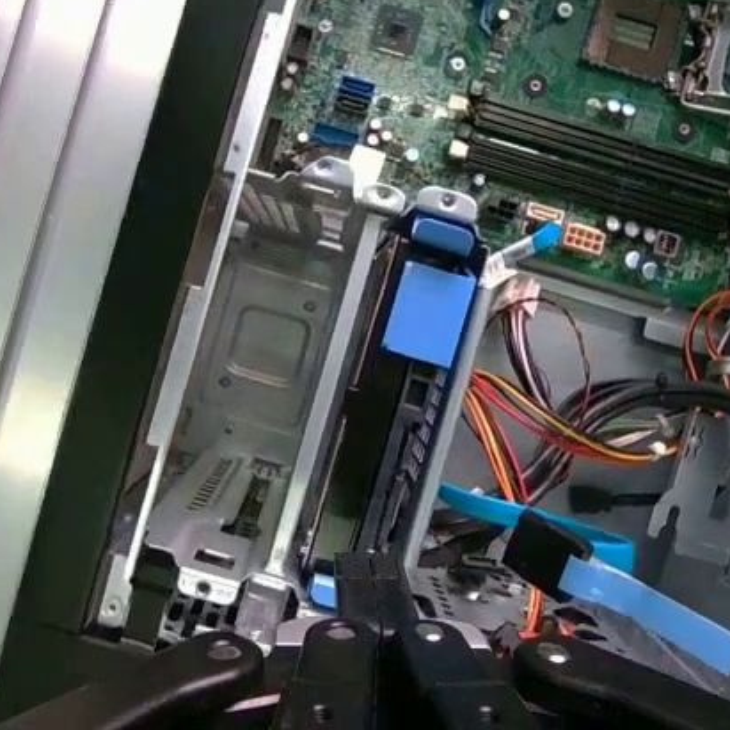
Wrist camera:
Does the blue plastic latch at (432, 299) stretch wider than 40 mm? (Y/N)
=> N.
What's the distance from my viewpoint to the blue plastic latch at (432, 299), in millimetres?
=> 198 mm.
